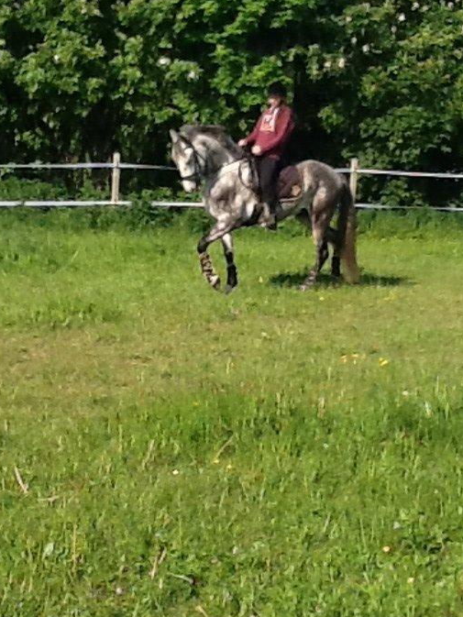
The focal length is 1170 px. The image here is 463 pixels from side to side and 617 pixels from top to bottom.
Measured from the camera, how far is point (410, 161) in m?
22.5

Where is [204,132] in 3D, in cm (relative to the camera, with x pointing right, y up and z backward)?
(-30, 201, -1340)

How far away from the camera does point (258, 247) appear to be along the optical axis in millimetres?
18056

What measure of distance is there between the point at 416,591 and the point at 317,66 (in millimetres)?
17333

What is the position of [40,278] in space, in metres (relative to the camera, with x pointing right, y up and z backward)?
(-2.24, 0.35, -13.76)

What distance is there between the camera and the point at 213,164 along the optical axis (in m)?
13.4

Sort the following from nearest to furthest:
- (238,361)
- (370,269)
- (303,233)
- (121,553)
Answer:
(121,553), (238,361), (370,269), (303,233)

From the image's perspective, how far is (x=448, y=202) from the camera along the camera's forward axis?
76.7 ft

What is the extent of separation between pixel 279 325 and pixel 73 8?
1171 centimetres

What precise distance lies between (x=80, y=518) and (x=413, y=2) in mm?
18702

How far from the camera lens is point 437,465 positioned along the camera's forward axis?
634 centimetres

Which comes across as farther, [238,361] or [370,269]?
[370,269]

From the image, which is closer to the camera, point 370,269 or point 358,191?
point 370,269

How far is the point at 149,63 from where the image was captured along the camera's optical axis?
70.0 ft

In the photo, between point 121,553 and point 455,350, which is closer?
point 121,553

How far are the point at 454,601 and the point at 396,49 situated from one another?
18.6 metres

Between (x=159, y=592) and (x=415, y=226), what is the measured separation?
1726 centimetres

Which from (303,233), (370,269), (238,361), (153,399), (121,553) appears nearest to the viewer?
(121,553)

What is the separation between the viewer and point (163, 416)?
695 cm

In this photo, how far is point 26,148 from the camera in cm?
2272

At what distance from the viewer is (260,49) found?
70.6 ft

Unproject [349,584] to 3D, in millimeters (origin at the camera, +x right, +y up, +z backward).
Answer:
(505, -1178, -5002)

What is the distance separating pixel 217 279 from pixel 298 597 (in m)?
8.90
